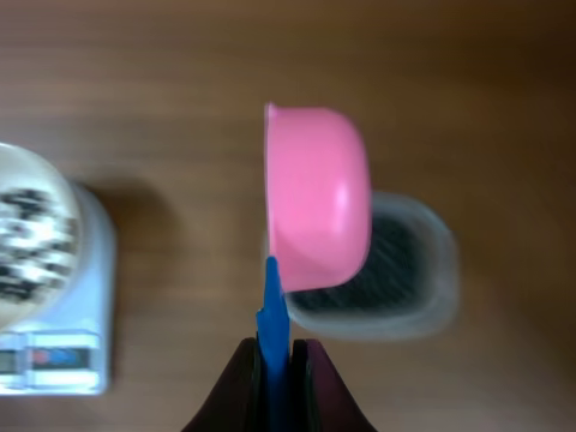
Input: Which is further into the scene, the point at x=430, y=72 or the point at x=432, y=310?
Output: the point at x=430, y=72
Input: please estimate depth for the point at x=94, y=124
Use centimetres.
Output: 43.2 centimeters
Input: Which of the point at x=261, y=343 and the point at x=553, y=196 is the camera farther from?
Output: the point at x=553, y=196
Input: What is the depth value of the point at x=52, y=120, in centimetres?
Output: 43.1 centimeters
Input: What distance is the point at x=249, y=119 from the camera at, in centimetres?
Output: 43.9 centimeters
